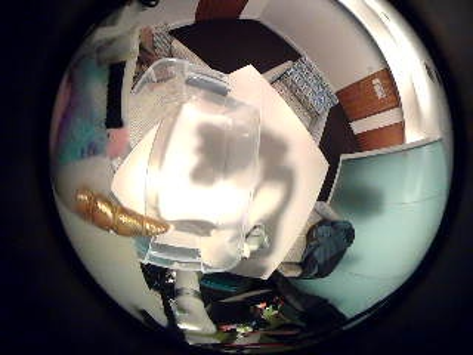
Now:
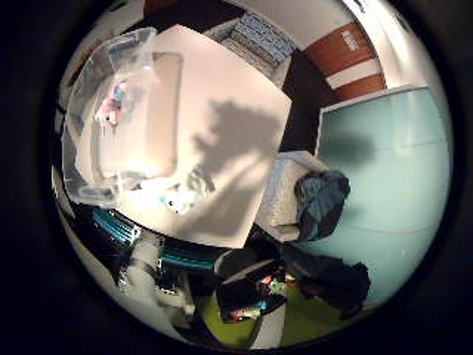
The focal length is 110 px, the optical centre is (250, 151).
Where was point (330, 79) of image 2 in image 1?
[354, 124]
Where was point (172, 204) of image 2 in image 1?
[243, 252]
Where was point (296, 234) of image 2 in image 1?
[298, 272]
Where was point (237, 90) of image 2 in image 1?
[295, 158]
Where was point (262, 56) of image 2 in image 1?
[305, 105]
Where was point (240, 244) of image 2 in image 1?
[265, 276]
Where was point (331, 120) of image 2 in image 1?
[349, 168]
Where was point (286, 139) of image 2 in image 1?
hidden
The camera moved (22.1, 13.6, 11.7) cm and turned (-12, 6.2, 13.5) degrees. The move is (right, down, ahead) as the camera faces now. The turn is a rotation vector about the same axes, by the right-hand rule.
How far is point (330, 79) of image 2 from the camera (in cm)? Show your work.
In image 1: (354, 124)
Lens distortion: too large to triangulate
Estimated depth ~ 303.1 cm
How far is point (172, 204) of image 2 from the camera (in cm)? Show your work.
In image 1: (243, 252)
Lens distortion: too large to triangulate
Estimated depth ~ 24.5 cm
